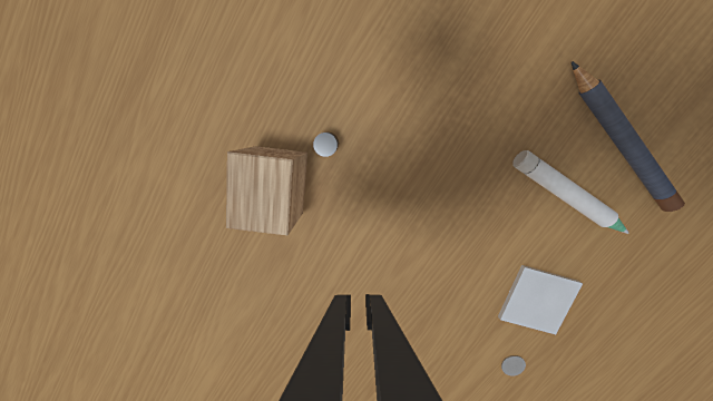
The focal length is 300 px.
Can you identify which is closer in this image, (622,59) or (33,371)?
(622,59)

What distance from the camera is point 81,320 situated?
28.9 cm

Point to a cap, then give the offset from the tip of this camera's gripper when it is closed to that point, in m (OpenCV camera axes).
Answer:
[325, 144], offset (-0.024, -0.091, 0.075)

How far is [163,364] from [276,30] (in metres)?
0.333

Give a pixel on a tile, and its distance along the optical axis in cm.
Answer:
[539, 300], 26.9 cm

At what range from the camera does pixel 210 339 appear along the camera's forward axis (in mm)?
291

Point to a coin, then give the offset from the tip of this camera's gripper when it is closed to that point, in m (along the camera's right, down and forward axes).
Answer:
(513, 365), offset (0.153, 0.114, 0.141)

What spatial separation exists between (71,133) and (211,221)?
131mm

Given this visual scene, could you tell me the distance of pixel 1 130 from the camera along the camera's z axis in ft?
0.804

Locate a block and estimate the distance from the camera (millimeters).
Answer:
(265,189), 196 millimeters

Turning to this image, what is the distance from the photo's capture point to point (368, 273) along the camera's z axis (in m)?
0.271

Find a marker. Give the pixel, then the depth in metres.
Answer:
(567, 191), 0.233 metres

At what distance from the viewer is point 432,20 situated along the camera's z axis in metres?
0.220

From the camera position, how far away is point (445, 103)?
0.234 metres

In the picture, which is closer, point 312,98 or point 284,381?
point 312,98

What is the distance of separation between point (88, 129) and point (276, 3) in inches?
7.29

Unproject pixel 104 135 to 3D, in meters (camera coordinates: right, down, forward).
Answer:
(-0.208, -0.054, 0.244)

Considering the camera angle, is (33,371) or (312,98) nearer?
(312,98)

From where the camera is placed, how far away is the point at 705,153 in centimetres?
23.9

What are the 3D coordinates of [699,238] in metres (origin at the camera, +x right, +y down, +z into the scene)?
(0.298, 0.033, 0.257)

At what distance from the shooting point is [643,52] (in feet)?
0.729

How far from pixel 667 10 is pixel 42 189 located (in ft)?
1.696
